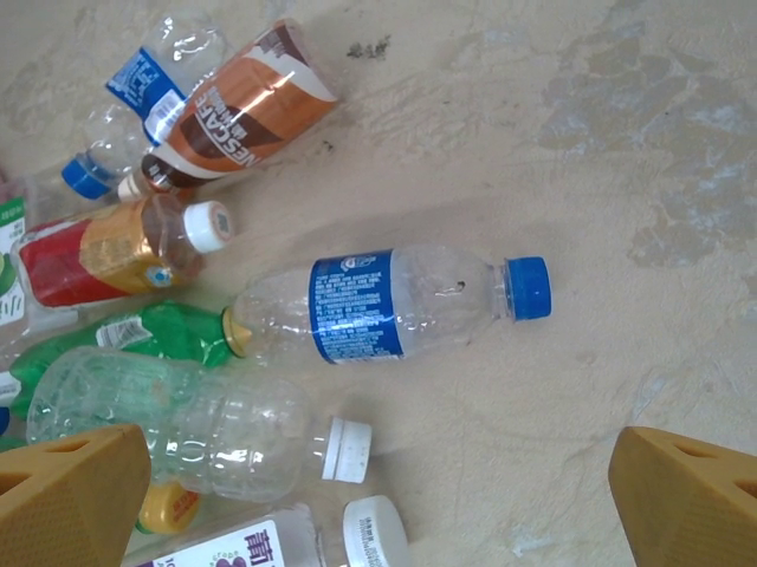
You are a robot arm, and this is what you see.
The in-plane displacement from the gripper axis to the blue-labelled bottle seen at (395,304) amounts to 0.007 m right and 0.034 m down.
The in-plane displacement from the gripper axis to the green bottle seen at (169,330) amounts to 0.126 m left and 0.078 m down.
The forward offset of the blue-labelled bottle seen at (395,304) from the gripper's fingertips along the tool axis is 0.119 m.
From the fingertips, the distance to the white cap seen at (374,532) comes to 0.141 m.
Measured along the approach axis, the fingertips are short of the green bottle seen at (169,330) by 0.164 m.
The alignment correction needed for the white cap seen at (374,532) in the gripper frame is 0.002 m left and 0.124 m down.
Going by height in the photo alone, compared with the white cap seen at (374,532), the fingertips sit higher.
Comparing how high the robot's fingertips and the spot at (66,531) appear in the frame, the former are higher.
